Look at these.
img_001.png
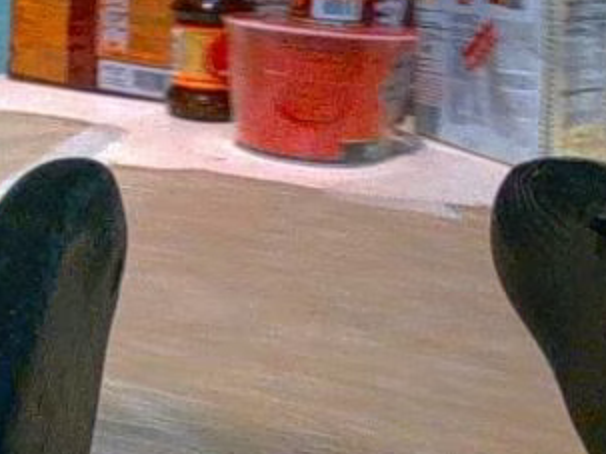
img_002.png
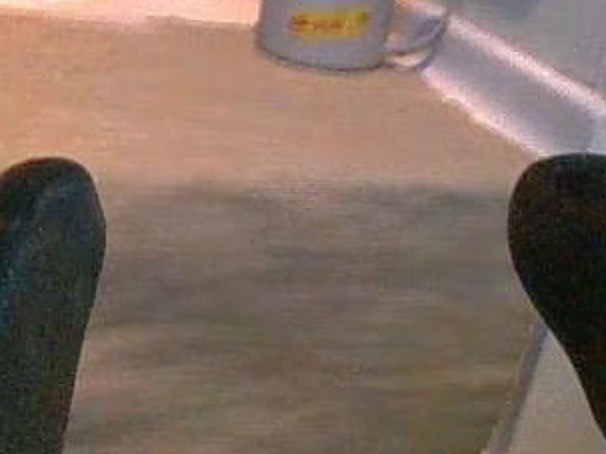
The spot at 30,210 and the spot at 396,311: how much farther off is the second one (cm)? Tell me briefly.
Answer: Estimated 28.5 centimeters.
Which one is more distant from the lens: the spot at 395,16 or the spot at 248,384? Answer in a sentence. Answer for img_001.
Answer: I think the spot at 395,16.
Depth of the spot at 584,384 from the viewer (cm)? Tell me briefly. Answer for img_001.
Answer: Maybe 8.9 centimeters.
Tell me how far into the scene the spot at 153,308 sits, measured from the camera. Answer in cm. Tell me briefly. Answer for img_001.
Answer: Approximately 28.1 centimeters.
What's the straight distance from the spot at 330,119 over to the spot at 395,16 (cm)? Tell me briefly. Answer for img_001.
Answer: Looks like 16.2 centimeters.
